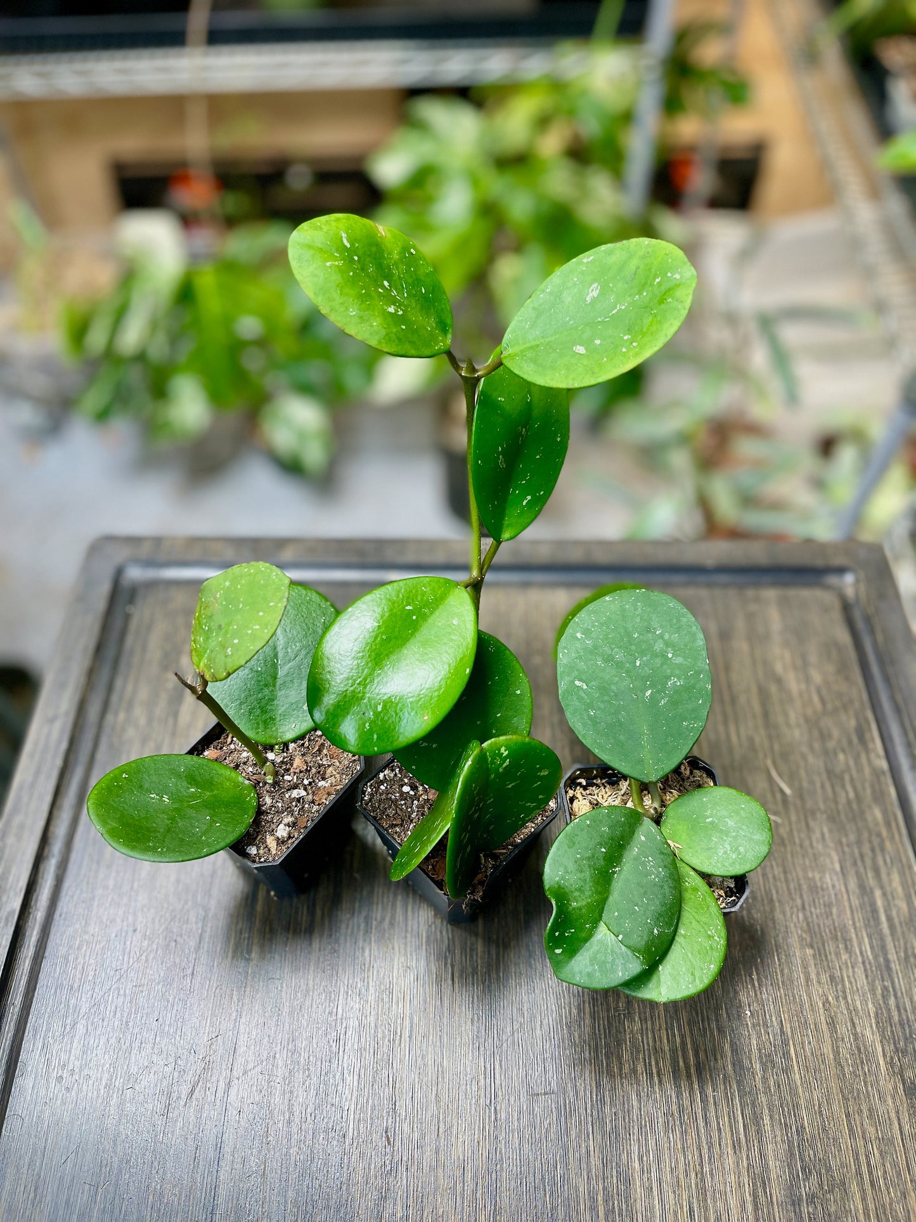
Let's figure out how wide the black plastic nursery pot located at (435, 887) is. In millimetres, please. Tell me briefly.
61 millimetres or so.
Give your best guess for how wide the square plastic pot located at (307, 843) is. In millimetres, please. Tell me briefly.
About 58 millimetres.
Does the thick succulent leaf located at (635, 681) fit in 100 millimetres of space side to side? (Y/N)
Y.
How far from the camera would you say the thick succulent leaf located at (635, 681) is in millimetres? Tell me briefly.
396 millimetres or so.
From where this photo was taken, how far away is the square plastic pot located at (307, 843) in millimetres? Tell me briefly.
About 418 millimetres.
